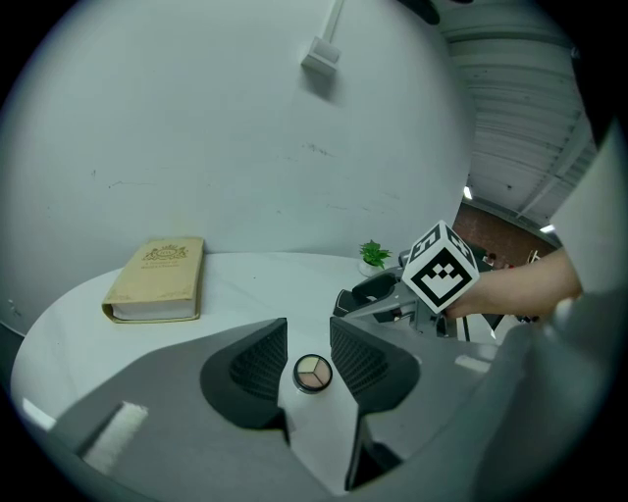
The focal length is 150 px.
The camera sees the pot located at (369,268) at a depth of 411 mm.
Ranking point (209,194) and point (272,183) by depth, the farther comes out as point (272,183).
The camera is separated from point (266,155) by 317 mm.
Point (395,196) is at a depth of 603 mm.
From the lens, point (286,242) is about 454 mm away.
